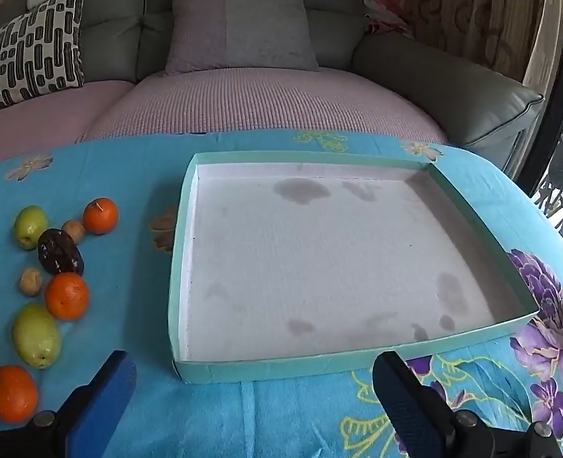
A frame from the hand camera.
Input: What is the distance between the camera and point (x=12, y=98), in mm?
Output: The depth is 594 millimetres.
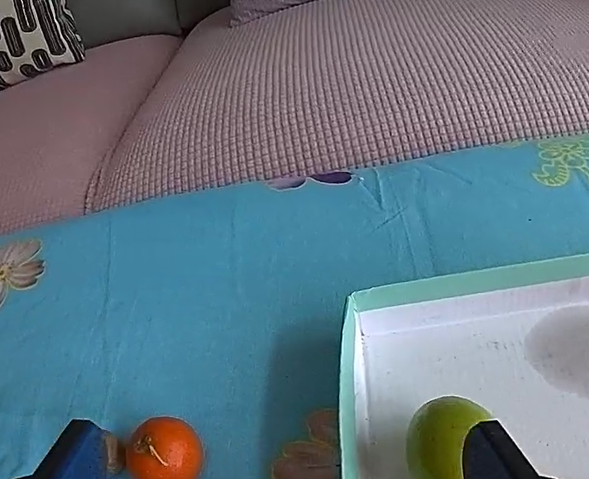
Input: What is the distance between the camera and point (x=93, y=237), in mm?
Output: The depth is 356 millimetres.
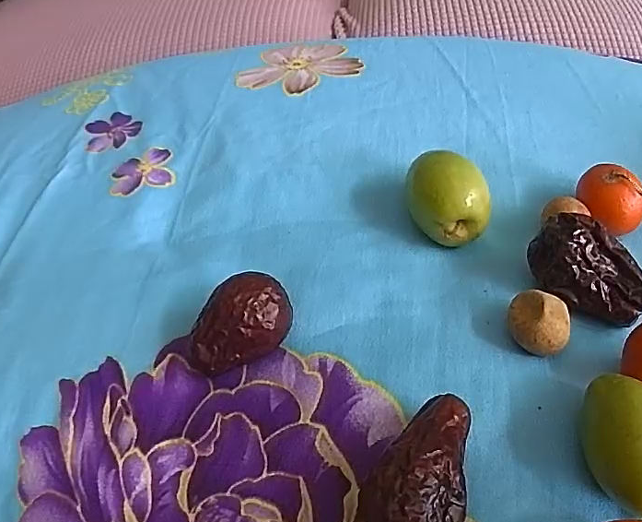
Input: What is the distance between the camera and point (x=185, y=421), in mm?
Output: The depth is 200 millimetres.
